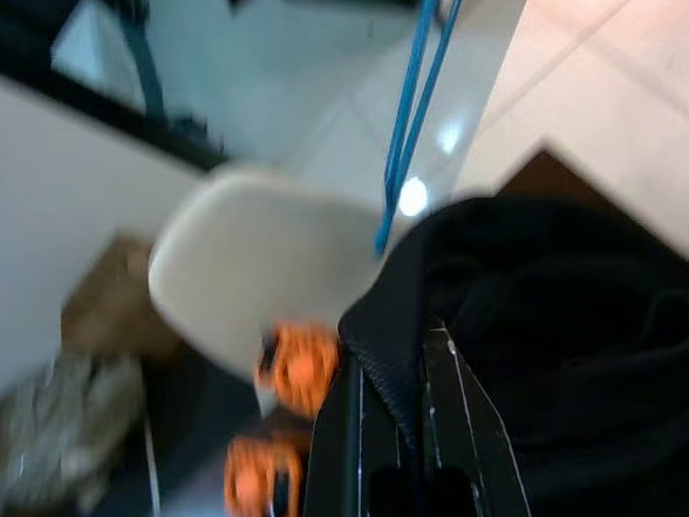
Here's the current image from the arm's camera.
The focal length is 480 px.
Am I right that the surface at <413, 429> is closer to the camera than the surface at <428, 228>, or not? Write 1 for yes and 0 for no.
1
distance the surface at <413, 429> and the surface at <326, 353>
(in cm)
about 33.9 cm
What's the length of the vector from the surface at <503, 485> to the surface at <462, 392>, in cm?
about 1.5 cm
